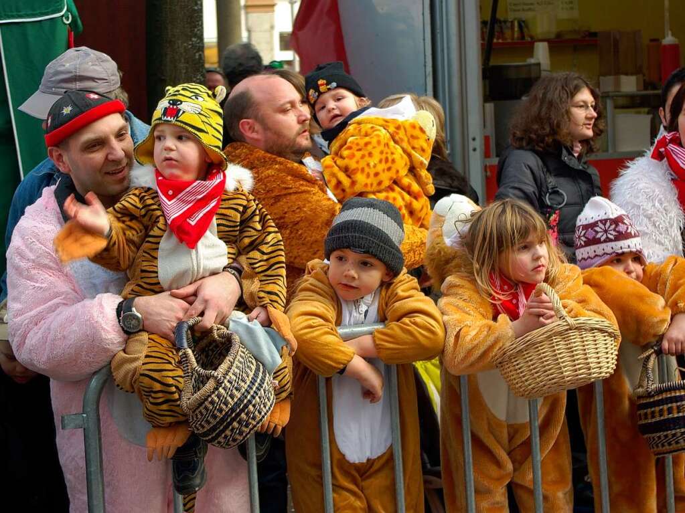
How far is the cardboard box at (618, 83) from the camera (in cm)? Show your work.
Opposite edges: (599, 83), (643, 83)
Actual size ~ 38.9 cm
Apparent size = 643 - 599 = 44 px
Focal length ~ 990 px
Depth = focal length * actual size / apparent size = 990 * 38.9 / 44 = 875.2 cm
